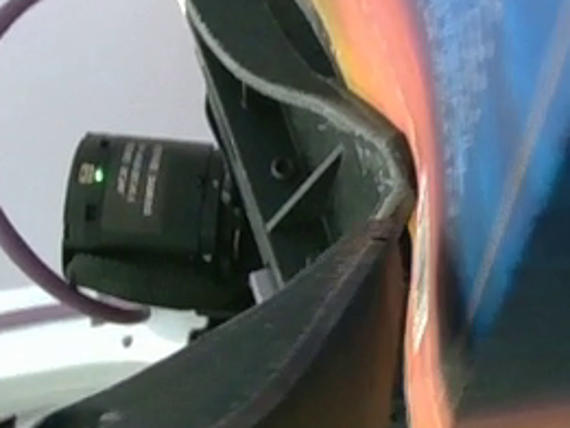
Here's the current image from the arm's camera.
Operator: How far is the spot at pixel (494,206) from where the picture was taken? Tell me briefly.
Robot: The z-distance from the camera to the spot at pixel (494,206) is 8.7 cm.
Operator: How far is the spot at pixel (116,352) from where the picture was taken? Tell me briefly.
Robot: The z-distance from the camera to the spot at pixel (116,352) is 45.9 cm.
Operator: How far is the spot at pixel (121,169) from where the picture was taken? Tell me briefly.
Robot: The z-distance from the camera to the spot at pixel (121,169) is 35.9 cm.
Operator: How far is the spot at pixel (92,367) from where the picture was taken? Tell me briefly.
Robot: The z-distance from the camera to the spot at pixel (92,367) is 46.6 cm.
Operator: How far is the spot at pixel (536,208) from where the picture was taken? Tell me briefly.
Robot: The z-distance from the camera to the spot at pixel (536,208) is 7.5 cm.
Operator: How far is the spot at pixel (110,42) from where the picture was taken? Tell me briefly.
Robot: The z-distance from the camera to the spot at pixel (110,42) is 74.5 cm.
